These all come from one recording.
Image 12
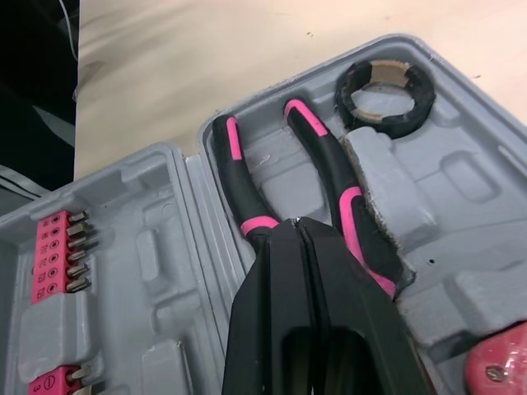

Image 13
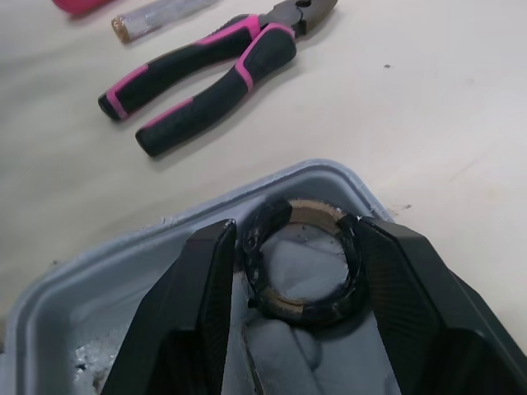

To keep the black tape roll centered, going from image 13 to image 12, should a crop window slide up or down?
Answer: up
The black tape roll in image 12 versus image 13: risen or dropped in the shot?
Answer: risen
